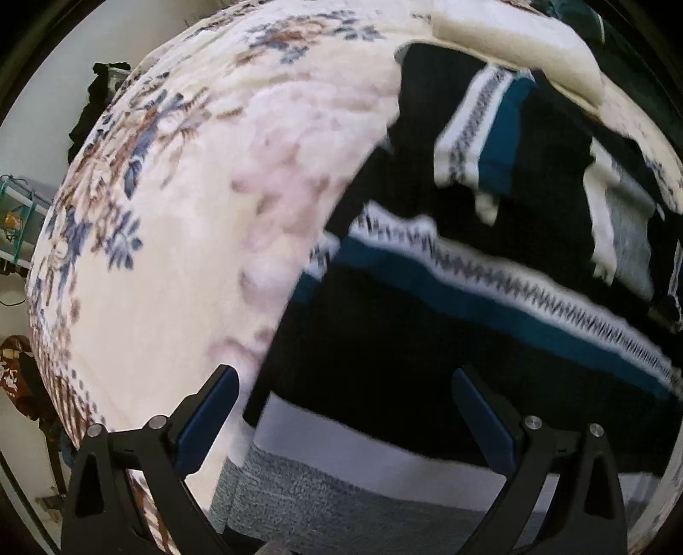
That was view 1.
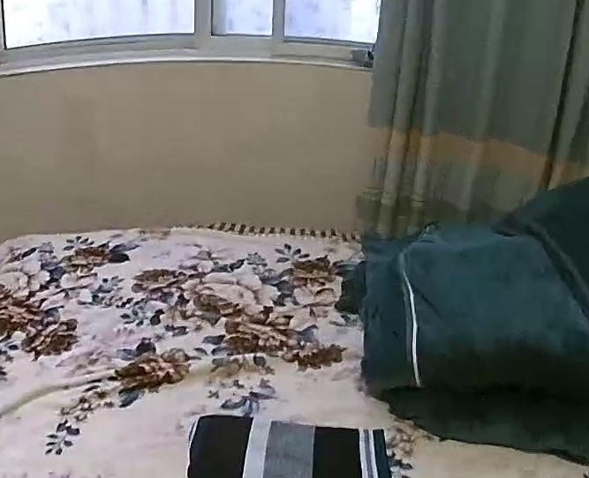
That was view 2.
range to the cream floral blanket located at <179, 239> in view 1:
6.5 in.
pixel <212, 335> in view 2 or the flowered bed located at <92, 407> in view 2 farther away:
Pixel <212, 335> in view 2.
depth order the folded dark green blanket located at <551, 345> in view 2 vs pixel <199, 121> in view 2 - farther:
Pixel <199, 121> in view 2.
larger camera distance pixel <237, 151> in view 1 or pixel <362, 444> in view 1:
Pixel <237, 151> in view 1.
